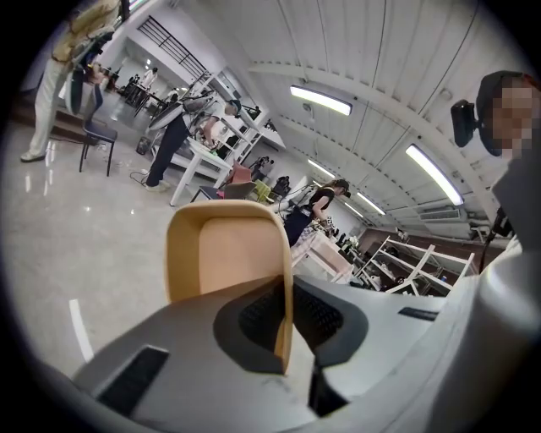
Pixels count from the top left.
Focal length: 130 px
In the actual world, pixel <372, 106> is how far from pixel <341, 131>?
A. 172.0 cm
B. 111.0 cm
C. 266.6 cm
B
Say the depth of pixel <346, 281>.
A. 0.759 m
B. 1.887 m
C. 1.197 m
C
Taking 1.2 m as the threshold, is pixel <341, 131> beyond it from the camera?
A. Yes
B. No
A
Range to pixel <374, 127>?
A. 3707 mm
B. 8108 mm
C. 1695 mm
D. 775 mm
C
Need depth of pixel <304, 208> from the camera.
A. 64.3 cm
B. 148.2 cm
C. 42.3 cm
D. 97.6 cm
B
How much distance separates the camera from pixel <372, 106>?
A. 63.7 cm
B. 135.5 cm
B
